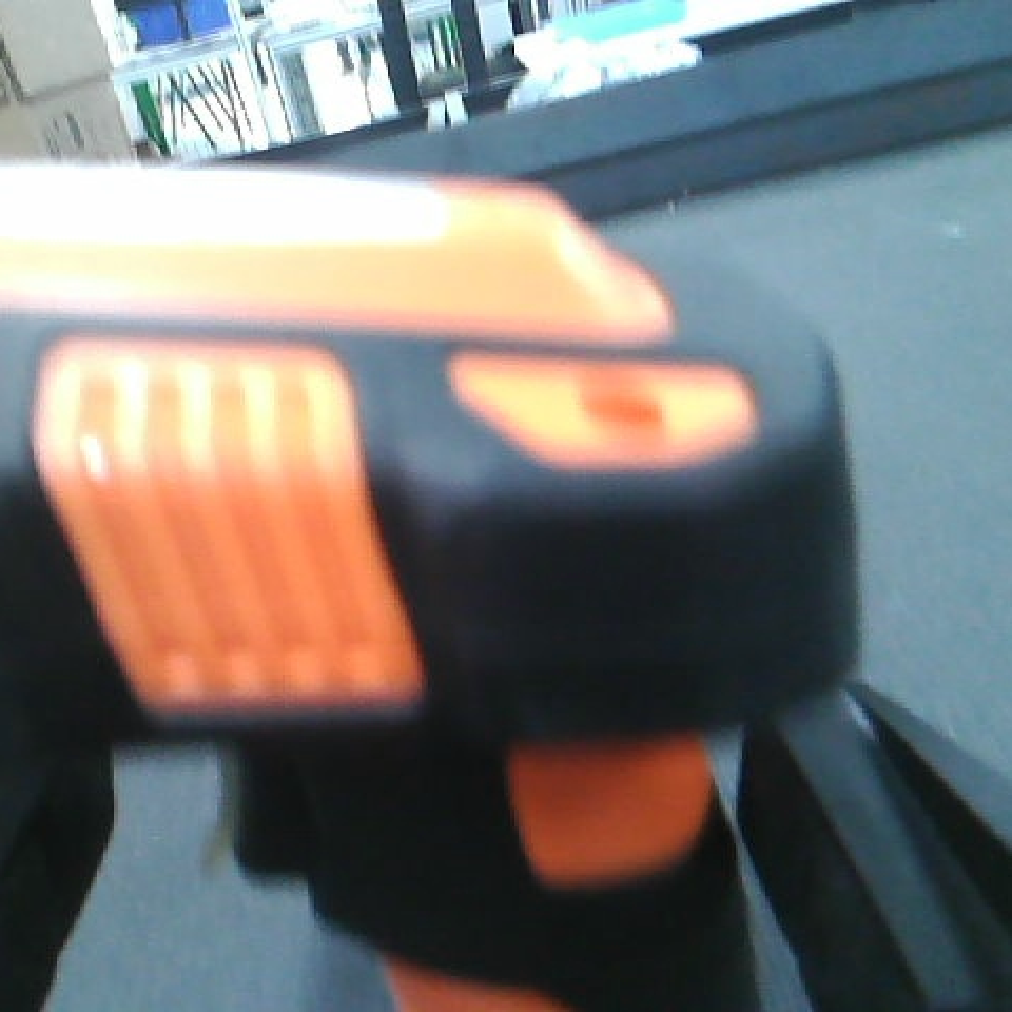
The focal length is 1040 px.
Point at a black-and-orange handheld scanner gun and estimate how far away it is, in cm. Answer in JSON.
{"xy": [125, 452], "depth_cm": 5.7}
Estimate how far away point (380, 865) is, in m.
0.098
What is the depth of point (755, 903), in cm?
17.7
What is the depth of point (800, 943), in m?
0.088
